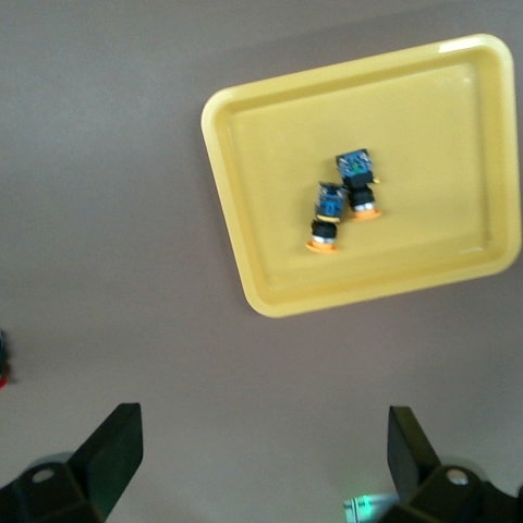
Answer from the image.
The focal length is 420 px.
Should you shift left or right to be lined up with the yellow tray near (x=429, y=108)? right
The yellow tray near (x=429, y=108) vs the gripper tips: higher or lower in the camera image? higher
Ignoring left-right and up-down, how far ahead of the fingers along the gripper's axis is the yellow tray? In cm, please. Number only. 33.4
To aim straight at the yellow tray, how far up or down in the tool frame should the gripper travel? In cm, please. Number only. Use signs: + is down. -19.7
